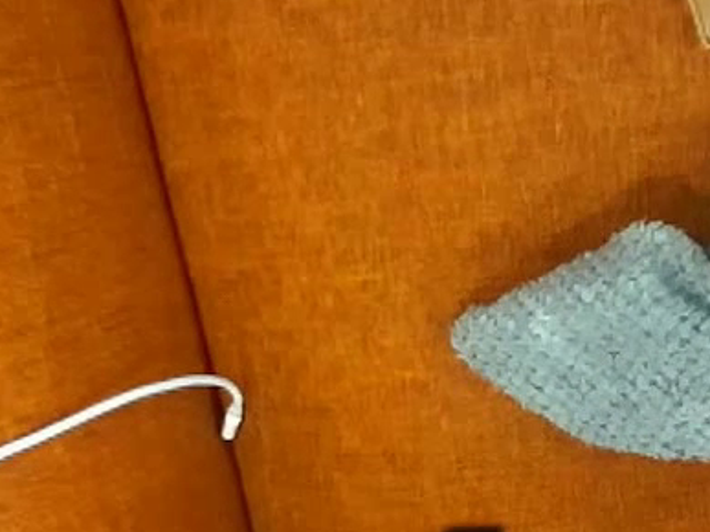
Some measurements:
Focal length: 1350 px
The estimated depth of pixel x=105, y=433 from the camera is 0.587 m.
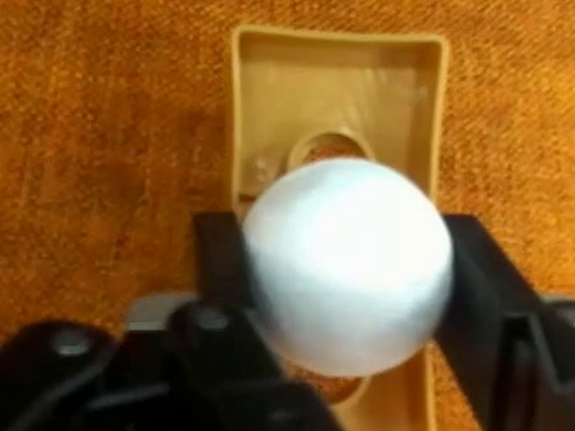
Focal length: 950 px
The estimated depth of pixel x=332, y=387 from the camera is 0.186 m.
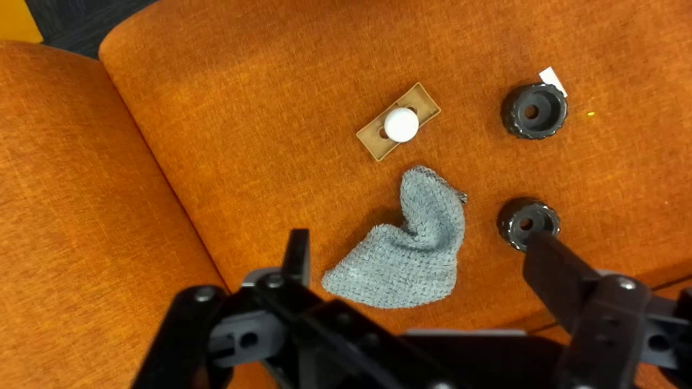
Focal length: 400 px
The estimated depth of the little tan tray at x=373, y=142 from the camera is 0.458 m.
